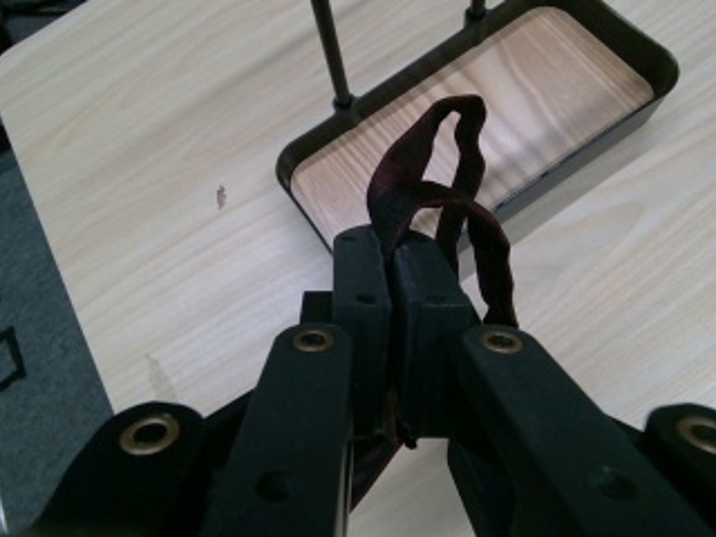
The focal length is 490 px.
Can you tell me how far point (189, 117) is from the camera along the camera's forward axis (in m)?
0.322

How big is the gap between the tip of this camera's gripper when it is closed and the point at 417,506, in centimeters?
15.7

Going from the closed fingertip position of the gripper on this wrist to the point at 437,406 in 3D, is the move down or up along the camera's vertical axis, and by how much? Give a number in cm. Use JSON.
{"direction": "down", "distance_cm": 1.7}

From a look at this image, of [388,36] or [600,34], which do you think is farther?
[388,36]

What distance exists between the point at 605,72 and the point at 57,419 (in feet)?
3.485

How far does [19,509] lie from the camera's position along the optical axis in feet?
2.911

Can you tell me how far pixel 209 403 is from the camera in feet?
0.847

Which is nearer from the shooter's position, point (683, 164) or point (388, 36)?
point (683, 164)

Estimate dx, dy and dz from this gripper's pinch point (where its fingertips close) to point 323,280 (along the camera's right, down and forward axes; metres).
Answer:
(-0.027, -0.001, 0.157)

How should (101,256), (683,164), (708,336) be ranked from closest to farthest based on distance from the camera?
1. (708,336)
2. (683,164)
3. (101,256)

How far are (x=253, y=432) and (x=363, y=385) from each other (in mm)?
32

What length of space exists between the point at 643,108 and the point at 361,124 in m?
0.146

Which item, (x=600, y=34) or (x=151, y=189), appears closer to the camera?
(x=600, y=34)

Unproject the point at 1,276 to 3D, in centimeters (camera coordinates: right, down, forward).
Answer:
(-79.6, 1.8, 105.9)

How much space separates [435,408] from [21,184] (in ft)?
4.373

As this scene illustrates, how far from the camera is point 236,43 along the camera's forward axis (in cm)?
33.6

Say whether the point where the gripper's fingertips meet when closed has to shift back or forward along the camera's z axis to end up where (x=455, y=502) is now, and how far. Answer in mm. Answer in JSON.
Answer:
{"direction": "forward", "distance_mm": 113}

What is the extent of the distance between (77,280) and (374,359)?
0.274m

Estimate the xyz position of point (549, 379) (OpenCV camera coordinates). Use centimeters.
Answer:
(2.7, 1.5, 6.8)

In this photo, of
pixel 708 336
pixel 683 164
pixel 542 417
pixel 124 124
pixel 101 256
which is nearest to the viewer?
pixel 542 417

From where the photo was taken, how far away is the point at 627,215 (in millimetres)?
257

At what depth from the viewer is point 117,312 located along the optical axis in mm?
285

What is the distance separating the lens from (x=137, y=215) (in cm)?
30.4

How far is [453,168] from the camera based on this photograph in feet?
0.879

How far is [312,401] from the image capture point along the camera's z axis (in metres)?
0.064

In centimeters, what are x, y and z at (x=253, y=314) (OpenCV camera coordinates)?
(-5.8, 2.6, 27.1)

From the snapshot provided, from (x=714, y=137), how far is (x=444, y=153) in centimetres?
14.4
